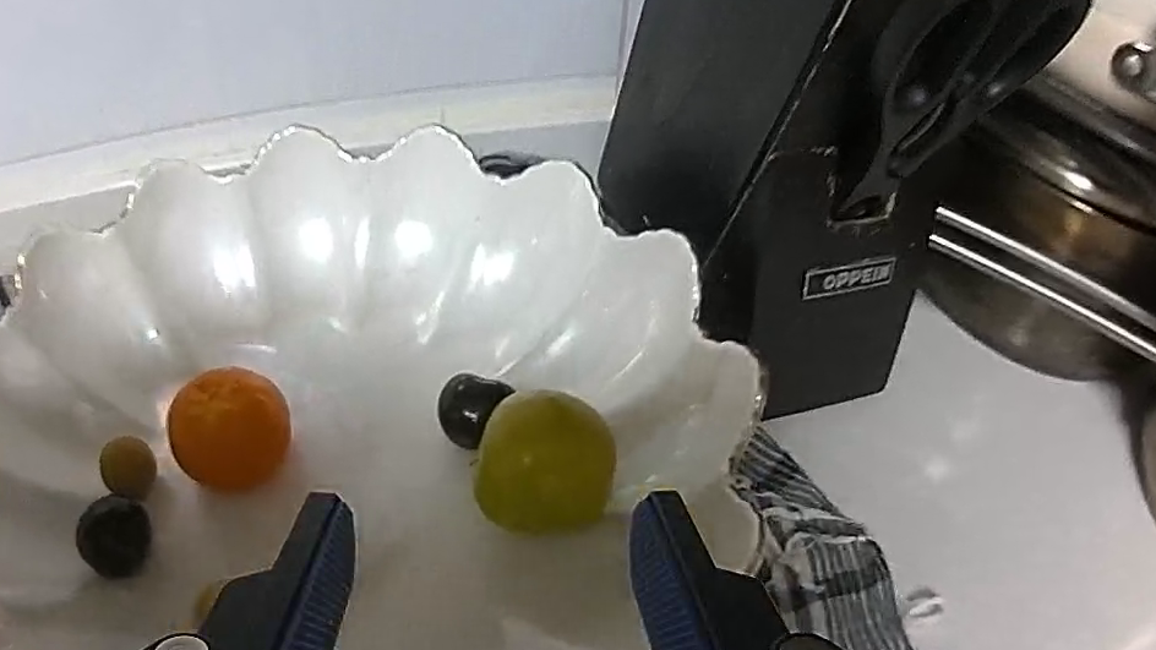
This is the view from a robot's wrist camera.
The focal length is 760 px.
Which direction, left or right, would the black knife block @ (x=742, y=102) need to go to end up on the other side of the green fruit @ (x=545, y=466) as seen by the camera? Left.
Measuring each object's horizontal distance from the right edge of the image, which is farther, the green fruit @ (x=545, y=466) or the black knife block @ (x=742, y=102)? The green fruit.
